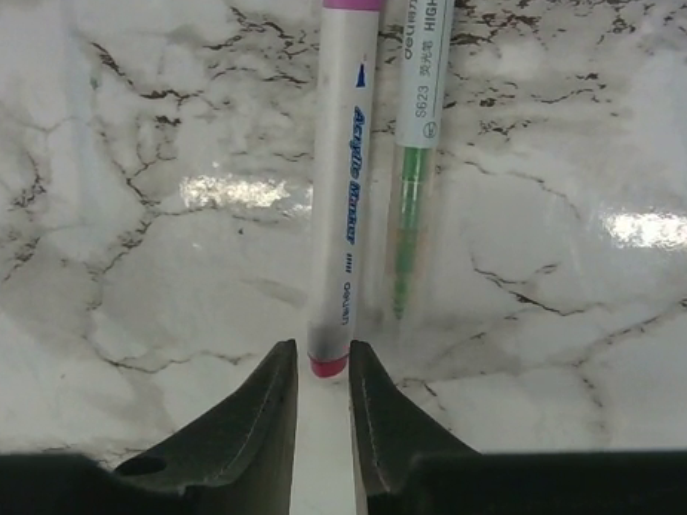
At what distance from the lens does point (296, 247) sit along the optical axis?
0.158m

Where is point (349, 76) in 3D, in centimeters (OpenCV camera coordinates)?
(0.1, -4.0, 13.0)

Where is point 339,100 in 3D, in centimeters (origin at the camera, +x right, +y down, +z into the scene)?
(-0.1, -3.5, 13.2)

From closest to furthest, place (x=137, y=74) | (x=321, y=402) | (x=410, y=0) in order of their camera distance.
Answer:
(x=410, y=0) < (x=137, y=74) < (x=321, y=402)

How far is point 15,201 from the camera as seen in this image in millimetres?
176

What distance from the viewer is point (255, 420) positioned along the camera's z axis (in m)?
0.096

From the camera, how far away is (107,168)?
0.163 m

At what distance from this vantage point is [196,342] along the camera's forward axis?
179 mm

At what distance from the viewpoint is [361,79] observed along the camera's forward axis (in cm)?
13.0

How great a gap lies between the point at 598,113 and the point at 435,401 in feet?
0.286

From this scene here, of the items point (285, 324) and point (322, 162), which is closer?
point (322, 162)

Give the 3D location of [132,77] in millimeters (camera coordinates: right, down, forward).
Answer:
(-54, -46, 151)

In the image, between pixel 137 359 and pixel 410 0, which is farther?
pixel 137 359

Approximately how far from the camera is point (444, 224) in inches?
5.71

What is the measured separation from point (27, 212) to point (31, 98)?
0.035 meters

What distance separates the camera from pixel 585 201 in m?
0.134

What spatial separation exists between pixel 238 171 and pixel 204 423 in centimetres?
7.8

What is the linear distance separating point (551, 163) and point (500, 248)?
2.3cm

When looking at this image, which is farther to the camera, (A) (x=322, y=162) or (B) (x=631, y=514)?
(A) (x=322, y=162)

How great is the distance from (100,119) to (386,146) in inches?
3.09

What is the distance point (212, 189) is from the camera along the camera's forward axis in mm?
158

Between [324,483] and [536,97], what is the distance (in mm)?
134

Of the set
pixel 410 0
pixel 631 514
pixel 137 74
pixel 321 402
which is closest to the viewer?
pixel 631 514
